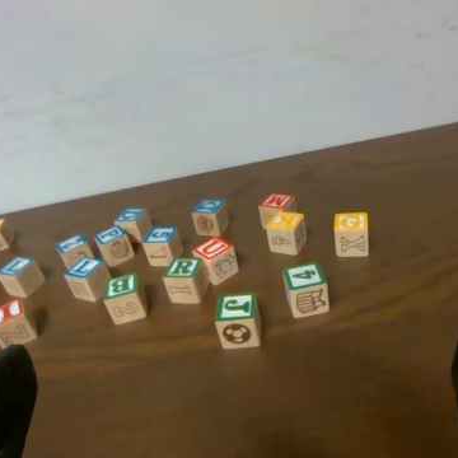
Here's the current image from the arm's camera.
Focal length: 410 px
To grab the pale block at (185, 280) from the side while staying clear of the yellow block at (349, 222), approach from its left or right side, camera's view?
Left

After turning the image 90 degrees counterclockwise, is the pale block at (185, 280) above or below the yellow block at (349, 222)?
Below

